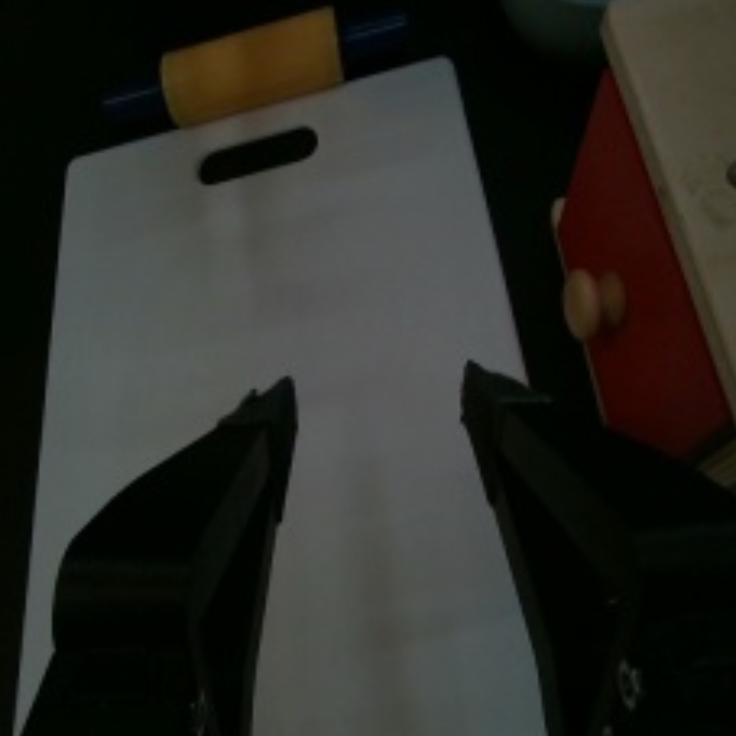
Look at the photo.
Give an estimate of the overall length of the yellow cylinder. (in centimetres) 10.6 centimetres
